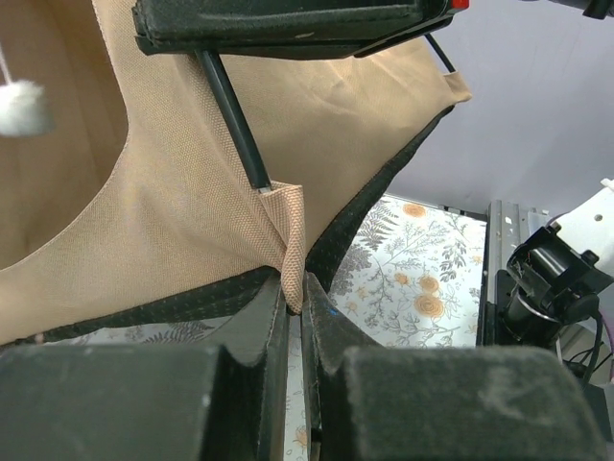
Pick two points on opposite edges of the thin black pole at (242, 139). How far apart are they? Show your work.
Actual size ≈ 4.4 cm
Opposite edges: (206, 50), (264, 191)
Apparent size = √((264 − 206)² + (191 − 50)²) = 152 px
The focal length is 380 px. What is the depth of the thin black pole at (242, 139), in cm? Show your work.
Depth = focal length × actual size / apparent size = 380 × 4.4 / 152 = 11.0 cm
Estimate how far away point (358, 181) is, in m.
0.206
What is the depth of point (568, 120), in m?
0.577
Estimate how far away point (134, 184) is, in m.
0.151
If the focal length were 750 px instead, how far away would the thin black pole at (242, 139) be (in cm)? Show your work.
Depth = focal length × actual size / apparent size = 750 × 4.4 / 152 = 21.7 cm
